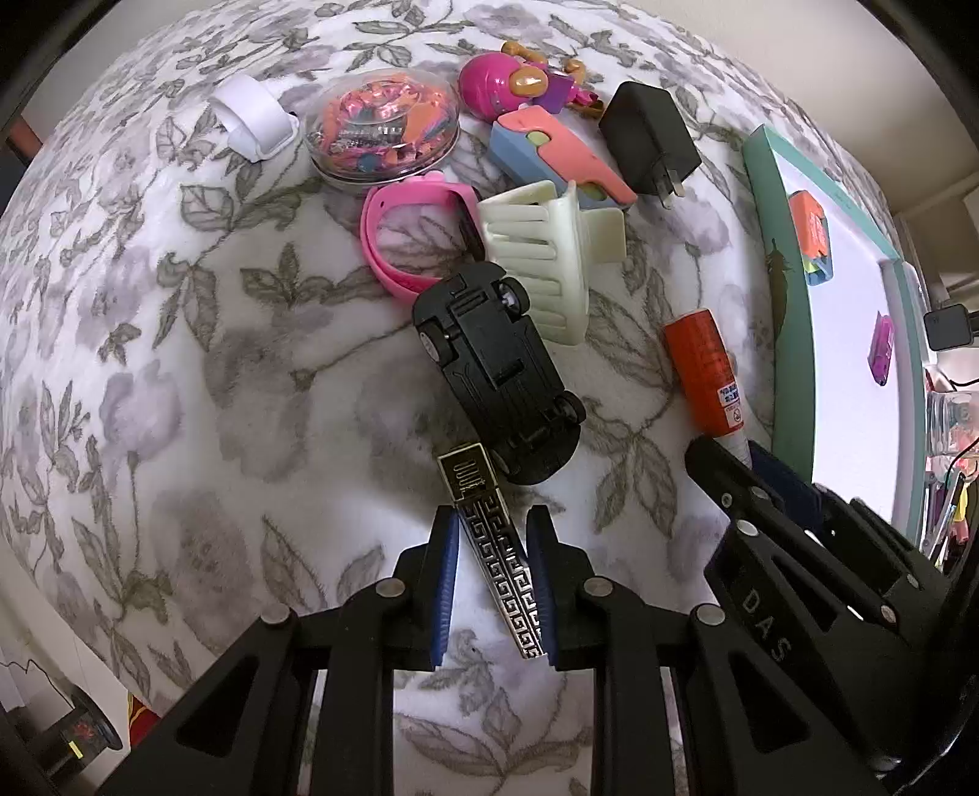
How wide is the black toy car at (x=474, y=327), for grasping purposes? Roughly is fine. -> 3 centimeters
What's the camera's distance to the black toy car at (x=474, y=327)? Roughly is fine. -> 11 centimeters
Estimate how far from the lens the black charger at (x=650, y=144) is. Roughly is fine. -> 12 centimeters
